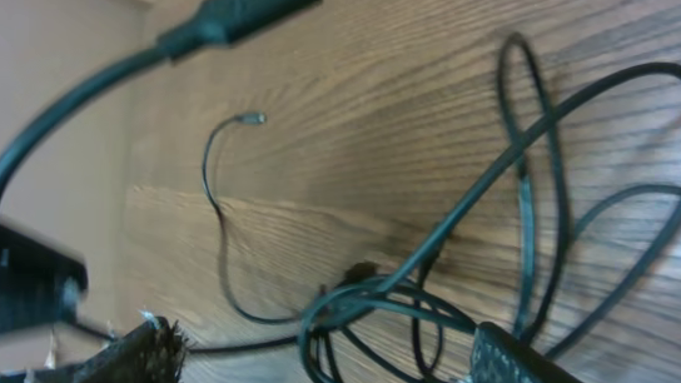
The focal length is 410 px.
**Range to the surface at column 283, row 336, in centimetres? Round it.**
38 centimetres.

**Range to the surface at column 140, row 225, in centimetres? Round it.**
76 centimetres.

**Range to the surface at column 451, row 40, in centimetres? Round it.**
27 centimetres.

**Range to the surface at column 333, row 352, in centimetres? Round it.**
33 centimetres.

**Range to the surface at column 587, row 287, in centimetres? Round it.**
20 centimetres.

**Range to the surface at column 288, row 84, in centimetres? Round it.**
41 centimetres.

